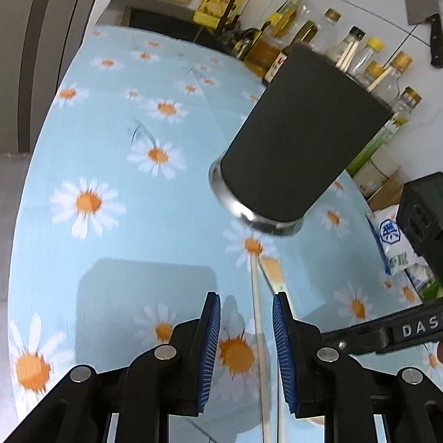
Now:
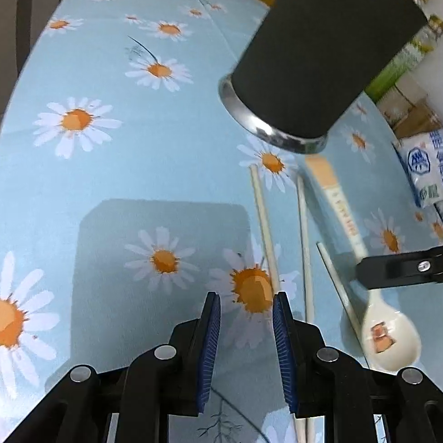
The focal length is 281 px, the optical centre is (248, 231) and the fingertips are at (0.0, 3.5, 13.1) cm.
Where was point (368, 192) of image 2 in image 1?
[339, 266]
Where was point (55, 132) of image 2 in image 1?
[71, 213]
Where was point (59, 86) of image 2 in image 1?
[70, 163]
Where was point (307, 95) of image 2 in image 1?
[285, 187]
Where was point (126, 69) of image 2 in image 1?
[128, 153]
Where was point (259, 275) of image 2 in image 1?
[240, 344]
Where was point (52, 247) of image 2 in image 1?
[73, 314]
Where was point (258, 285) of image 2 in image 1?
[239, 351]
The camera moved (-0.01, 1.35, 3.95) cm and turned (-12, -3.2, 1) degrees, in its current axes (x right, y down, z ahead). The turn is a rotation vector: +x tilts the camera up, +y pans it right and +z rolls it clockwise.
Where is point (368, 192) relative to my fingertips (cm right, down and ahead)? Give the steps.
Match in image 1: (339, 266)
Lens distortion: too large to triangulate
Estimated depth ≈ 25.8 cm
Right of the camera ≈ 11.8 cm
Down from the camera ≈ -3.9 cm
From the fingertips = (right, down, depth) - fingertips = (11.8, -3.9, 25.8) - (0.0, 3.5, 13.1) = (11.8, -7.4, 12.7) cm
Between the fingers? no
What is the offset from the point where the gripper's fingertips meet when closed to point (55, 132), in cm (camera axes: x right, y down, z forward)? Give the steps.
Match in image 1: (71, 213)
Lens distortion: too large to triangulate
Estimated depth ≈ 14.1 cm
Right of the camera ≈ -12.5 cm
Down from the camera ≈ -6.4 cm
From the fingertips = (right, down, depth) - fingertips = (-12.5, -6.4, 14.1) - (0.0, 3.5, 13.1) = (-12.5, -9.9, 1.0) cm
Between the fingers? no
